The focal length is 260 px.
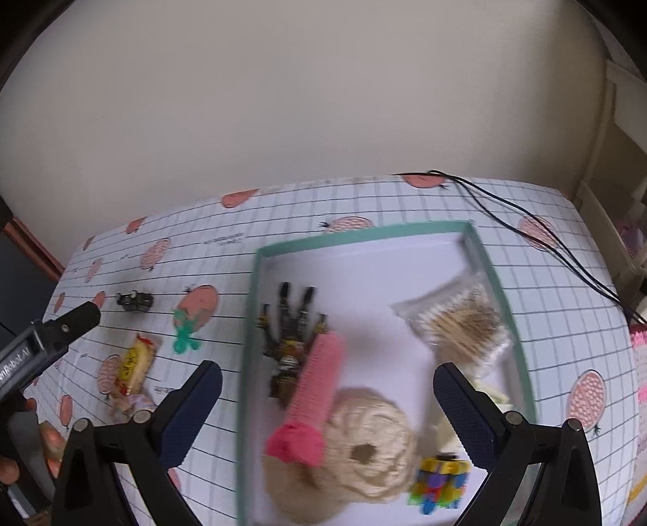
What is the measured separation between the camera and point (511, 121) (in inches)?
10.75

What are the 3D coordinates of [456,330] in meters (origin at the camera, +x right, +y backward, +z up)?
(0.103, -0.173, -0.050)

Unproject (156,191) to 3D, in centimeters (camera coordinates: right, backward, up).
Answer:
(-36.2, -45.5, 16.6)

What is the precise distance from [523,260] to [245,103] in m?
0.440

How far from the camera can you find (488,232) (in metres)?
0.257

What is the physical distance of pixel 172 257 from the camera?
34.8 centimetres

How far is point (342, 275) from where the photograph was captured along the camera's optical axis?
25.7cm

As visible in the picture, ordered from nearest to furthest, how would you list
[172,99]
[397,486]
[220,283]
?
[397,486], [220,283], [172,99]

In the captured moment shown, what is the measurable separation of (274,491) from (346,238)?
238 mm

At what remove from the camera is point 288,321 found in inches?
8.06

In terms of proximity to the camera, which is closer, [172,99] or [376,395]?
[376,395]

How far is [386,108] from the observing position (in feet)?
1.051

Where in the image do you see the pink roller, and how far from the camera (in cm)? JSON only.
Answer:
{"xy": [317, 394], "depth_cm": 15.8}

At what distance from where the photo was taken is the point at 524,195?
28.3cm

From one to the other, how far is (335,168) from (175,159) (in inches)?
12.16

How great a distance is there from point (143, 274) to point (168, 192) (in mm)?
203

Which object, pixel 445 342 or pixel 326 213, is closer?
pixel 445 342

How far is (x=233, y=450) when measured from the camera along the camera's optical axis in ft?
0.557
